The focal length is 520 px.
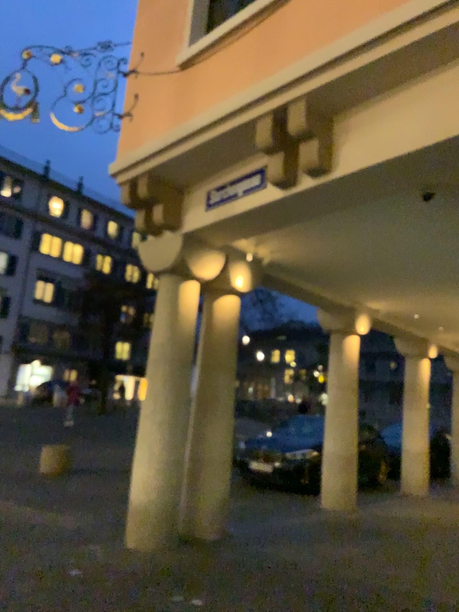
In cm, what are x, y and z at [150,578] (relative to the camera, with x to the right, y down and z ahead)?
(-60, 214, 396)

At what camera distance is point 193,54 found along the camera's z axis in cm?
474

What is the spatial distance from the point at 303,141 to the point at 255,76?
2.19 ft

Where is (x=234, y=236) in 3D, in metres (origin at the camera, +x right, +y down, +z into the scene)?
(0.05, -0.60, 4.93)

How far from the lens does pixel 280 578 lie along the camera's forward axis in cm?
415

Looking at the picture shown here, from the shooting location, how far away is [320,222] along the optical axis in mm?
4523

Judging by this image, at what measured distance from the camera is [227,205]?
460 centimetres

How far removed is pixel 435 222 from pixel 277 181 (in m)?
1.53

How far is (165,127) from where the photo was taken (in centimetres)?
483

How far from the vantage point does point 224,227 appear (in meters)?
4.80

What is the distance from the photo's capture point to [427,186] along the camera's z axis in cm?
372

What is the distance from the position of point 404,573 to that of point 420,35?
13.5 ft

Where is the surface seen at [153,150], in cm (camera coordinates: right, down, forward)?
(-70, -138, 481)

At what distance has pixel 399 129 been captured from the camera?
10.8 feet

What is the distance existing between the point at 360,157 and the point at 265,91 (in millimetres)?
851

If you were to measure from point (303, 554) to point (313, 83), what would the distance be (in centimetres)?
402

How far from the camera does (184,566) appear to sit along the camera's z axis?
434 cm
